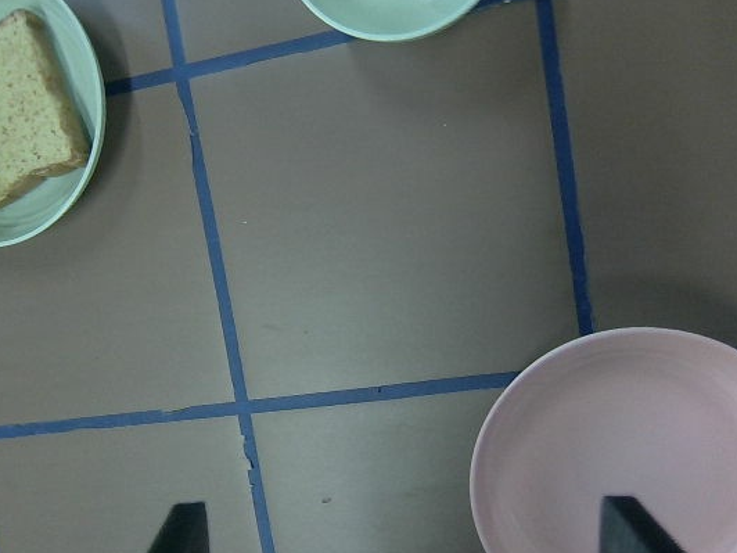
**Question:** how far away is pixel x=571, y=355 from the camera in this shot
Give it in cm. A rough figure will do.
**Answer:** about 40 cm

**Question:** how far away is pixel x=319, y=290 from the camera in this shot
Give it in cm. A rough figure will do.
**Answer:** about 45 cm

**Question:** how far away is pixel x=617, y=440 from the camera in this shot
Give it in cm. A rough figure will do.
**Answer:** about 41 cm

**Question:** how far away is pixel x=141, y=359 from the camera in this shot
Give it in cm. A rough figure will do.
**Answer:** about 48 cm

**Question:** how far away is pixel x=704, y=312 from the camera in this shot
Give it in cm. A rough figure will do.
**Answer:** about 40 cm

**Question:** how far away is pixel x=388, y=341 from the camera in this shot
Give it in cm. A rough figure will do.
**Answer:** about 44 cm

